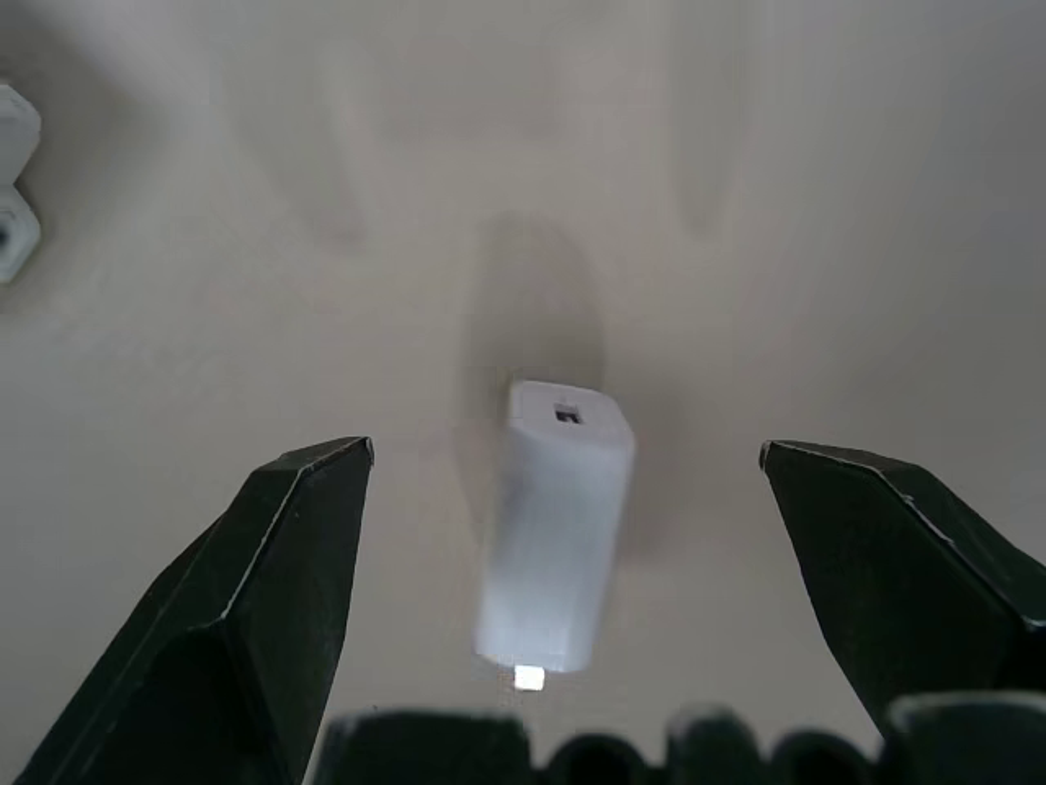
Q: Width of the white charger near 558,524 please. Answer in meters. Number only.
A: 0.023
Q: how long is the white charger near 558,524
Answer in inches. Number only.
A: 2.2
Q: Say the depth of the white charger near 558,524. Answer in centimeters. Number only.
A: 11.7
